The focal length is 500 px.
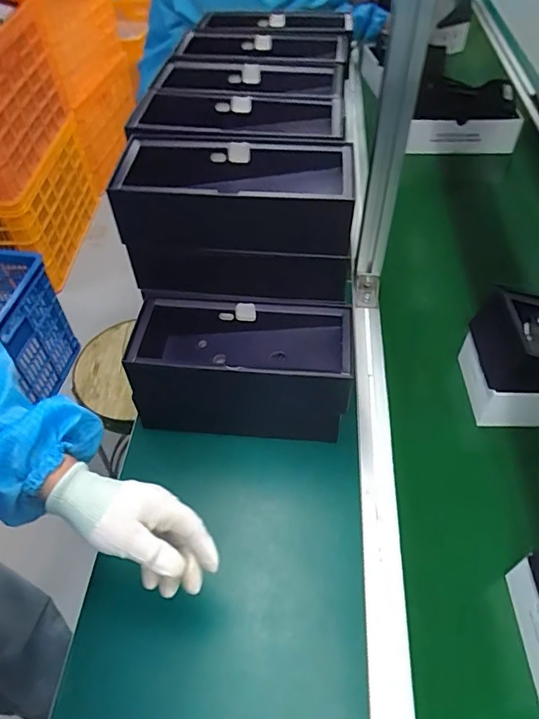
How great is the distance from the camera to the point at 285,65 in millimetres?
708

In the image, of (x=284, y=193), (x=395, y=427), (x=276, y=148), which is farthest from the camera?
(x=395, y=427)

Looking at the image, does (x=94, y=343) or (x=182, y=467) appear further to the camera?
(x=94, y=343)

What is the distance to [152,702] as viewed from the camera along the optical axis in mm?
487

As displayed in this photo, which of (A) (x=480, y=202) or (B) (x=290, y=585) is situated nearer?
(B) (x=290, y=585)

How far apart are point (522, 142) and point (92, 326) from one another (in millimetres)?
1841

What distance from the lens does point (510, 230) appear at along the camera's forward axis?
107.6 centimetres

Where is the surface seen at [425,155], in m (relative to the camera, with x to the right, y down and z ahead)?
(0.341, -0.446, 1.096)

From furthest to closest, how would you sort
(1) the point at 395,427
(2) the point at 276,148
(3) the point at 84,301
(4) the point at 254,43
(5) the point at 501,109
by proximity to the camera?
(3) the point at 84,301, (5) the point at 501,109, (4) the point at 254,43, (1) the point at 395,427, (2) the point at 276,148

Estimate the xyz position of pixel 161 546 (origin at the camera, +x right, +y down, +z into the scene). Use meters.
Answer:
(-0.090, 0.155, 0.415)

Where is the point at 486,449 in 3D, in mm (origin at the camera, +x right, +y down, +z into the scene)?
(284, 118, 658)

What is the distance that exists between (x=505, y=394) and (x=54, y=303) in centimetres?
133.4

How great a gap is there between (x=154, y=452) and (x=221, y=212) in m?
0.303

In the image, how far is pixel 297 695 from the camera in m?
0.475

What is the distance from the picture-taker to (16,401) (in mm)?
449

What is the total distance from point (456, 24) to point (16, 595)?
1684 millimetres

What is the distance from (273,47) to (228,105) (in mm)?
218

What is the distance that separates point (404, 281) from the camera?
1.390 m

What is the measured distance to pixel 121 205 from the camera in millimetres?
528

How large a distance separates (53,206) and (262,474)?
1.580 m

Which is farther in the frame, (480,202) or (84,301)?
(84,301)

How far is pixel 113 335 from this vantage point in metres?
1.116

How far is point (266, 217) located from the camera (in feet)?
1.707
